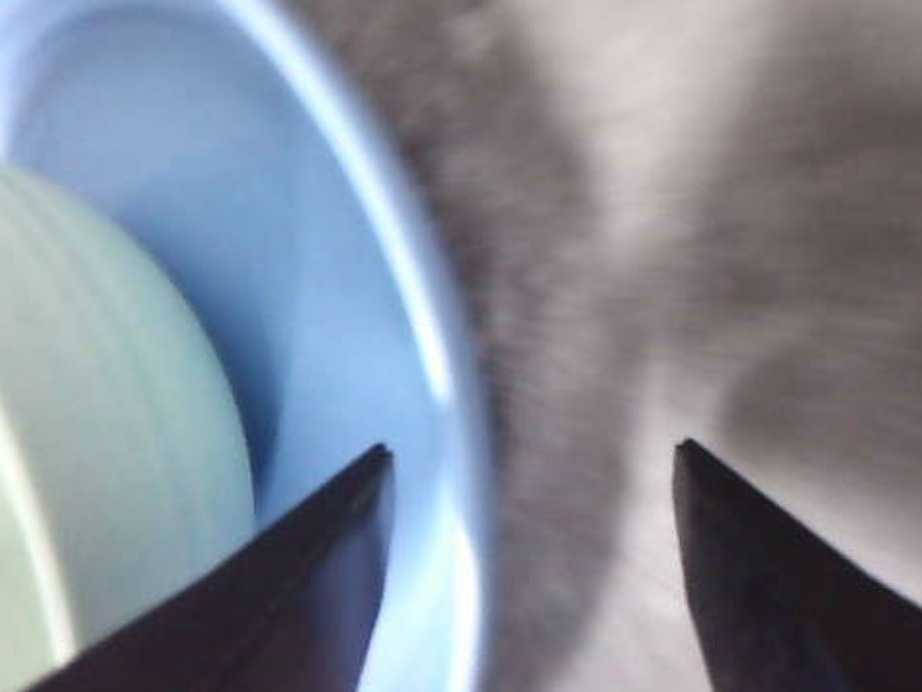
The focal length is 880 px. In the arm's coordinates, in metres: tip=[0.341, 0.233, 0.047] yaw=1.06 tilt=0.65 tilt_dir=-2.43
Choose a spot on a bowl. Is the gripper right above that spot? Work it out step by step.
Bowl: at (26, 442)
Where the gripper would land: (601, 436)
Offset right in the picture ≈ -0.050 m
Offset up in the picture ≈ 0.007 m
Picture right, in the arm's axes = (cos(yaw), sin(yaw)) = (cos(1.06), sin(1.06)) = (0.489, 0.872)
Picture up, in the arm's axes = (-sin(yaw), cos(yaw)) = (-0.872, 0.489)
Move = offset right · picture right + offset up · picture up = -0.050 · (0.489, 0.872) + 0.007 · (-0.872, 0.489) = (-0.031, -0.040) m
Target = tip + move = (0.341, 0.233) + (-0.031, -0.040) = (0.310, 0.193) m
Length of the move = √((-0.031)² + (-0.040)²) = 0.051 m
Lined up (within 0.02 m)? 0.051 ≥ 0.02, so no
